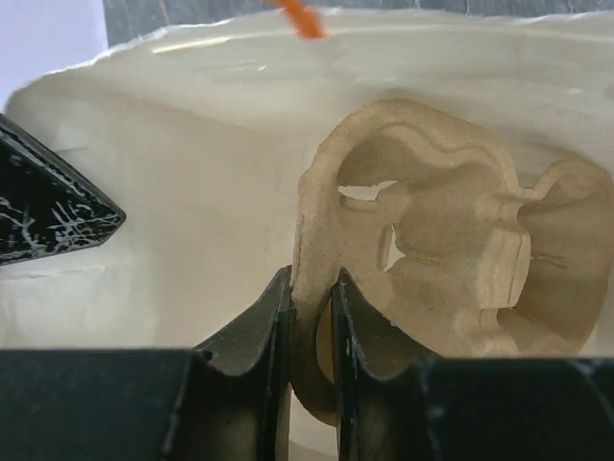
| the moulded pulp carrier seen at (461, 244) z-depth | 0.17 metres |
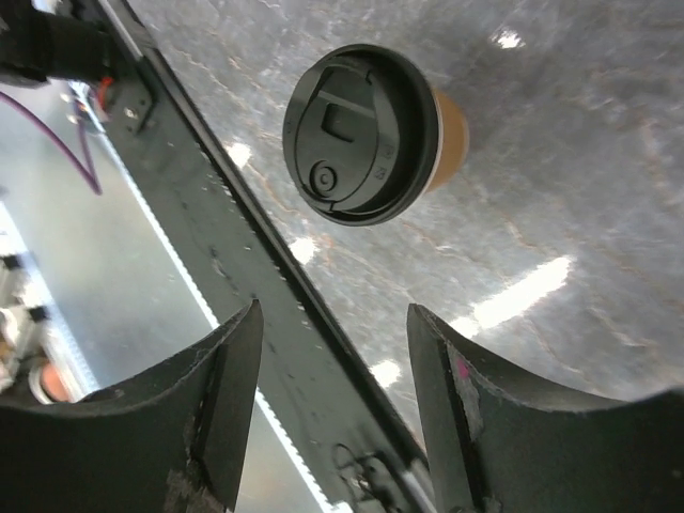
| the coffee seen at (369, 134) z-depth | 0.19 metres |
